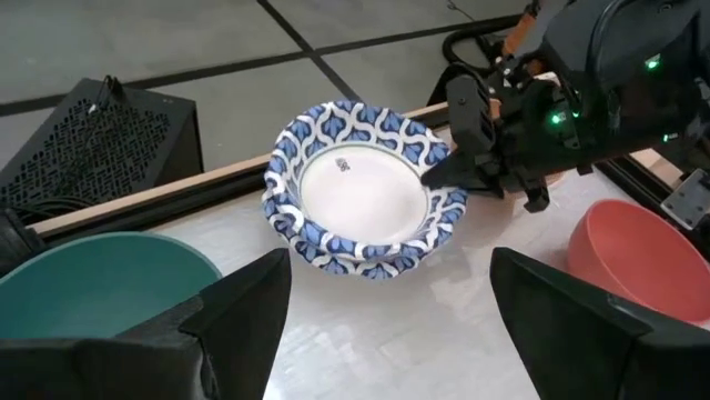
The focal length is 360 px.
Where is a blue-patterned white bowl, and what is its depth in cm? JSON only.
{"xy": [353, 155], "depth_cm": 40.0}
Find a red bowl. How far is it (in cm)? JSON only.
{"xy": [632, 256], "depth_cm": 44.5}
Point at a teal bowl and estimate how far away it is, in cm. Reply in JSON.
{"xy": [94, 287], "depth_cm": 27.3}
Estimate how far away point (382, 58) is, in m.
2.245
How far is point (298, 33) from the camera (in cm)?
217.3
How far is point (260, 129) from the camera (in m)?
1.610
